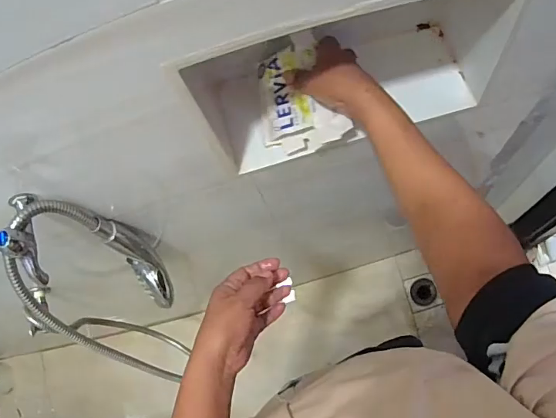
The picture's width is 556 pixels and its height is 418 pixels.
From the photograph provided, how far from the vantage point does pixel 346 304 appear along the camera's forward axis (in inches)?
55.83

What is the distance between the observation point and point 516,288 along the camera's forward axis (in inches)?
14.00

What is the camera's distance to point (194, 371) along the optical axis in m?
0.419

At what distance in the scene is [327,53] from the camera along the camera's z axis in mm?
508

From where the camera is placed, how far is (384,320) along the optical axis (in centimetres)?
141.3

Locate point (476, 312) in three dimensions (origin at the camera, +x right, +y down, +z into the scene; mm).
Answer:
(164, 86, 364)

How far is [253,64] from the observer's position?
54.3 cm

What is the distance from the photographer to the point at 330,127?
50.4 centimetres

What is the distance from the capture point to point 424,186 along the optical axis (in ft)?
1.293

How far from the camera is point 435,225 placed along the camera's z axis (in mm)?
393

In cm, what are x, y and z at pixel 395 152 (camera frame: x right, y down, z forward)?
(10.3, -5.0, 40.8)

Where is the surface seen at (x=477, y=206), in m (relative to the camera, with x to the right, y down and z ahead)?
(0.169, -0.002, 0.379)
